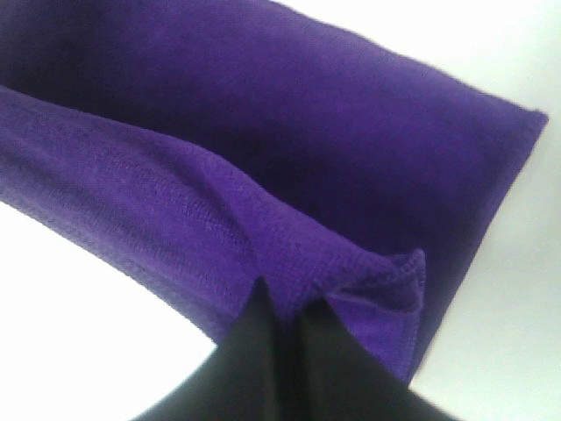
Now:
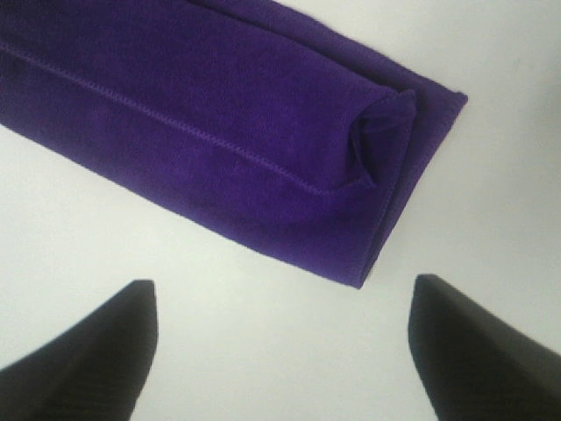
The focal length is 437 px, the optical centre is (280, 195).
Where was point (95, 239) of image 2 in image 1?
[90, 306]
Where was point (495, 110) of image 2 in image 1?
out of view
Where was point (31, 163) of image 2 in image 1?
[23, 221]
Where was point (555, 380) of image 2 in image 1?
on the gripper
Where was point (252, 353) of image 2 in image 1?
out of view
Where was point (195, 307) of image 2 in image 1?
hidden
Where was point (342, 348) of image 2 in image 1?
out of view
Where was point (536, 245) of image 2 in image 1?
out of view
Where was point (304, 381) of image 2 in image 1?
out of view
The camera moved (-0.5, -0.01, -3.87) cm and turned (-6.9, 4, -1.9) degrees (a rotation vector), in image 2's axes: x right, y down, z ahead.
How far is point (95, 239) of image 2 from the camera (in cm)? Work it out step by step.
In image 1: (90, 306)
Lens distortion: small
With the camera's turn undone = (90, 306) rotated by (6.9, -4, 1.9) degrees = (55, 247)
Disparity in x = 55 - 95 = -40 px
Pixels from centre = 55 - 280 = -225 px
Depth = (focal length * move right - pixels from centre * move ahead) / disparity = (437 * (-0.5) - (-225) * (-3.87)) / (-40) = (-218.5 - 870.75) / (-40) = -1089.25 / (-40) = 27.2 cm
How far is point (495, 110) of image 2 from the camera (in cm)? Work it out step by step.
In image 1: out of view, so can't triangulate
Depth ≈ 20.5 cm
